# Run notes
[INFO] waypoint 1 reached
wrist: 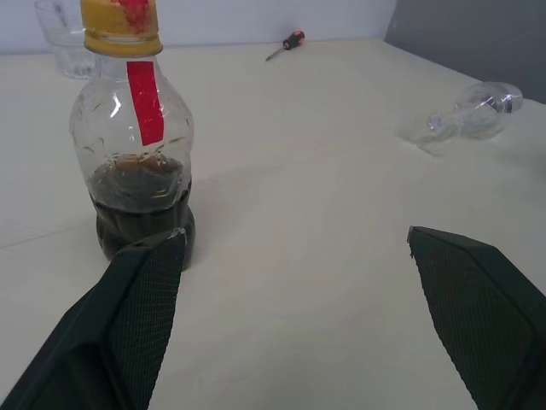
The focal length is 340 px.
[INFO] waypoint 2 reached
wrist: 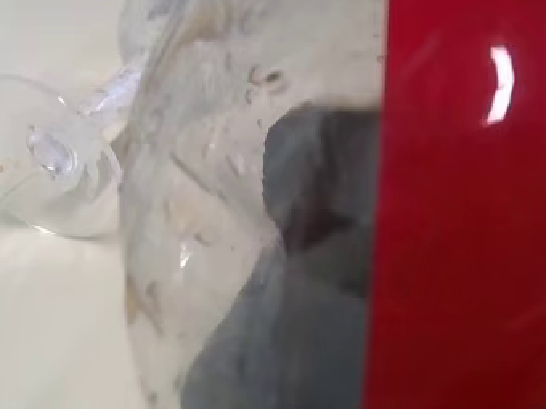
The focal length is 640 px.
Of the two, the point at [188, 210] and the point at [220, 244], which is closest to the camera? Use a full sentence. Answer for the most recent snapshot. Measured from the camera, the closer of the point at [188, 210] and the point at [220, 244] is the point at [220, 244].
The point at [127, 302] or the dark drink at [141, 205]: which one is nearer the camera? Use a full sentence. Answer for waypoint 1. In the comparison between the point at [127, 302] and the dark drink at [141, 205], the closer to the camera is the point at [127, 302].
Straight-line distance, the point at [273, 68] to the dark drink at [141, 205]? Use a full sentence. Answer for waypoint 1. The actual distance between the point at [273, 68] and the dark drink at [141, 205] is close to 46.3 cm.
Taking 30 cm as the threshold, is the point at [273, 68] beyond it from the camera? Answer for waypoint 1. Yes
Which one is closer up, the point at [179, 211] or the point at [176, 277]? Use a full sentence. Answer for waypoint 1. Depth-wise, of the point at [179, 211] and the point at [176, 277], the nearer is the point at [176, 277].
